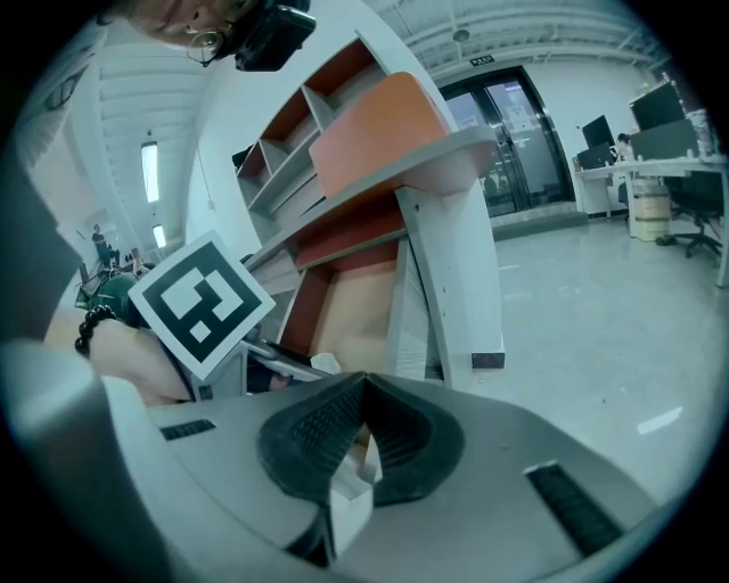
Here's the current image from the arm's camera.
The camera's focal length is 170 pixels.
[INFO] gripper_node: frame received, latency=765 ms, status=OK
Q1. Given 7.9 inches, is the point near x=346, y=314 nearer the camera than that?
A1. Nope.

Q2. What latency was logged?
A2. 765 ms

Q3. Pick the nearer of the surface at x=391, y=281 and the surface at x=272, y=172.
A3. The surface at x=391, y=281.

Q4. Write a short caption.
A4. A fisheye view from a gripper shows an open drawer in a desk with shelves, inside a bright office.

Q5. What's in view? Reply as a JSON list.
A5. ["gripper", "black-and-white square marker", "desk", "open drawer", "shelves", "orange panel", "glass doors", "exit sign", "monitors", "office chair", "person", "beaded bracelet"]

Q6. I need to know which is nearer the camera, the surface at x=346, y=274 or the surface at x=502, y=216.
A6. The surface at x=346, y=274.

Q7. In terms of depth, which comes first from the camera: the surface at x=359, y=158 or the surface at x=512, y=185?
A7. The surface at x=359, y=158.

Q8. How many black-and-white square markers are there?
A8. There is one black-and-white square marker.

